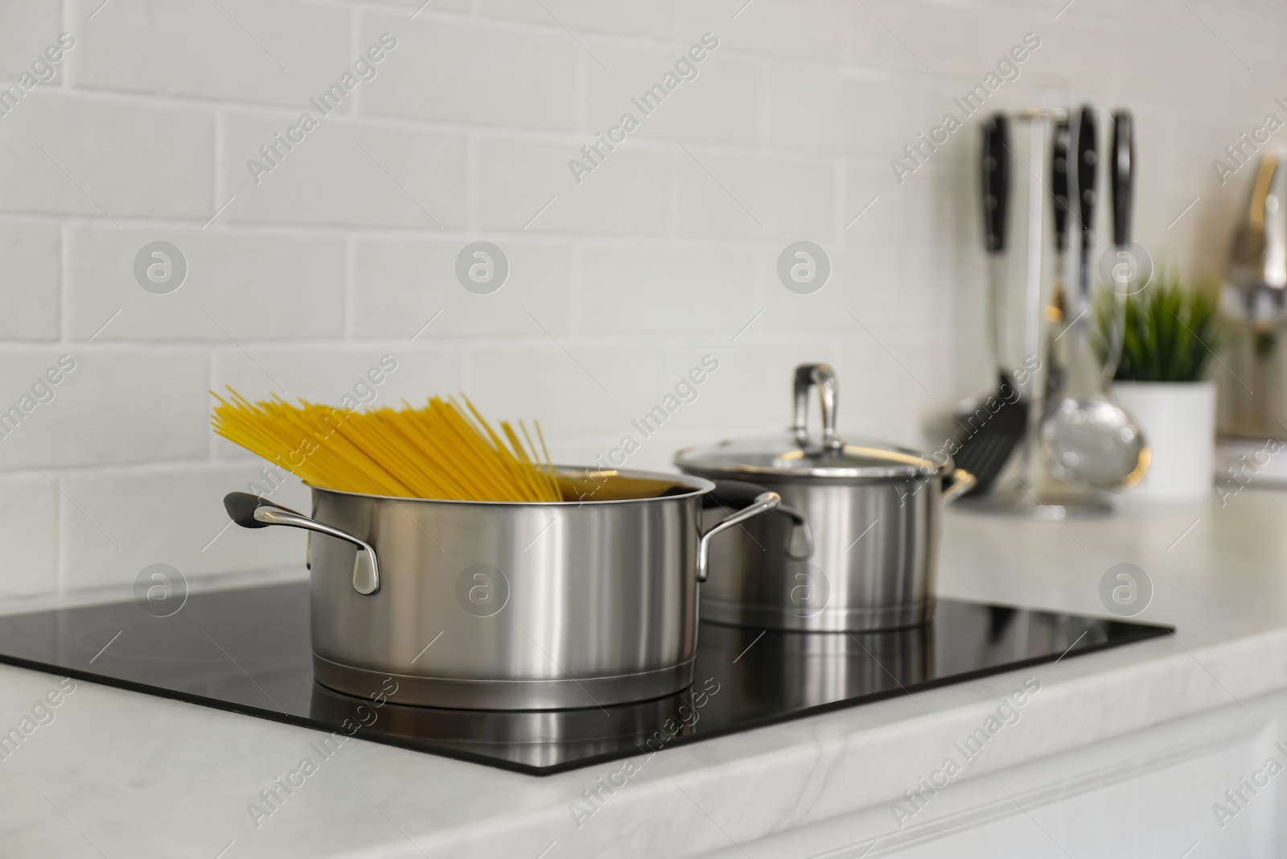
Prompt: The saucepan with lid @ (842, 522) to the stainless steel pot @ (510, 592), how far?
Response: The saucepan with lid @ (842, 522) and the stainless steel pot @ (510, 592) sit about 0.30 m from each other.

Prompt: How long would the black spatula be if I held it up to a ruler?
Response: From one end to the other, the black spatula is roughly 0.36 m.

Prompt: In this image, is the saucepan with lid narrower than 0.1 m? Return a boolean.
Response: False

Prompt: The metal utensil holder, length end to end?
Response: At its longest, the metal utensil holder measures roughly 0.39 m.

